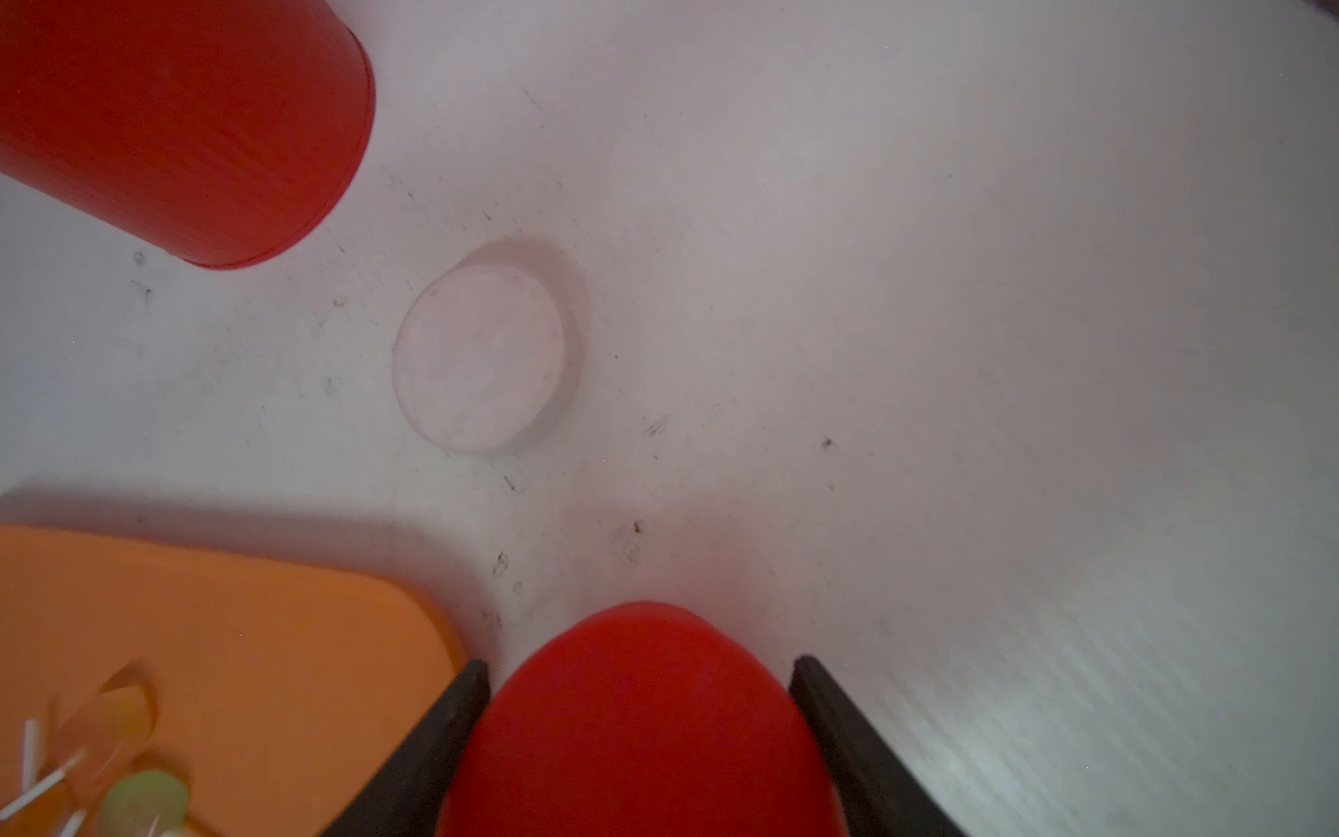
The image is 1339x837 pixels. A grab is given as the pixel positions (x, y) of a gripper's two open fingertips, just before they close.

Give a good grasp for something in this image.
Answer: [[427, 478], [556, 255]]

